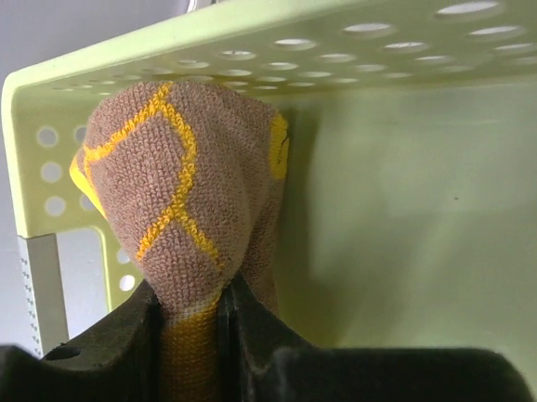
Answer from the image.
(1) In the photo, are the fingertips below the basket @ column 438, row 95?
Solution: Yes.
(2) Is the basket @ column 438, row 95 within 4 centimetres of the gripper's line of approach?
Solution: no
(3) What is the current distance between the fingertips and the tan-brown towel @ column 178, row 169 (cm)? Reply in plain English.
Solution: Around 5.3 centimetres to the tan-brown towel.
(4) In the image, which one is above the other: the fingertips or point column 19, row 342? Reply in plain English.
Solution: The fingertips appear above point column 19, row 342 in the image.
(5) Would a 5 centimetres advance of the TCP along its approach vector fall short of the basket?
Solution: no
